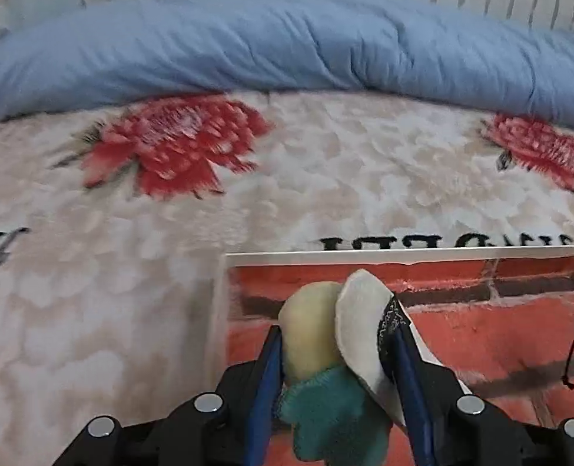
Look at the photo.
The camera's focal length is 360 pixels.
From where the picture was taken, the surface at (x=547, y=286) is about 25.8 centimetres away.
Seen from the camera, the surface at (x=342, y=401) lies at a depth of 10.4 centimetres.
The surface at (x=354, y=452) has a depth from the camera of 10.5 centimetres.
